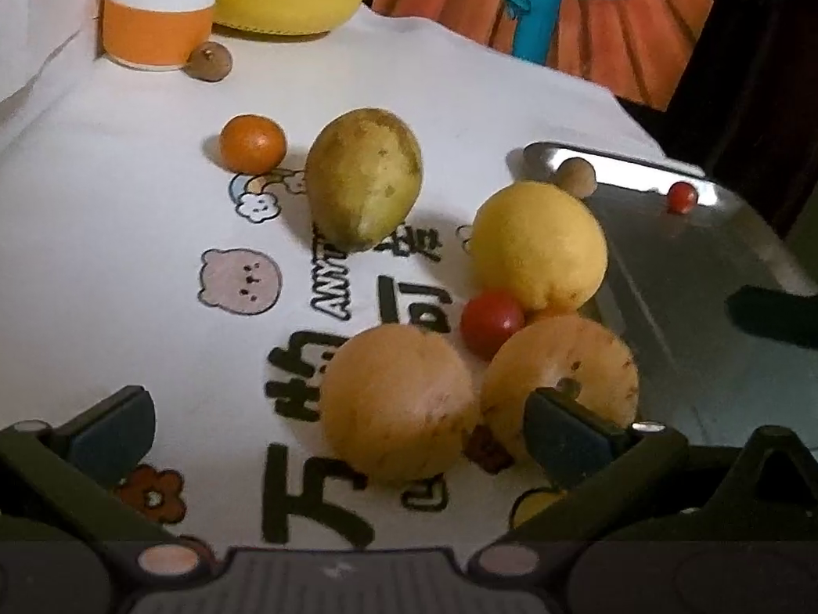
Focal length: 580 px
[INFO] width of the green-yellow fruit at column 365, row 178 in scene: 5.0 centimetres
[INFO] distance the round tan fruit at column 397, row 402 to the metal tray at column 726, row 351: 21.4 centimetres
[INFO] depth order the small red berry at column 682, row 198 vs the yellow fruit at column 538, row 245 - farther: the small red berry
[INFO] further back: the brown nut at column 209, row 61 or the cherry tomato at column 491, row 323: the brown nut
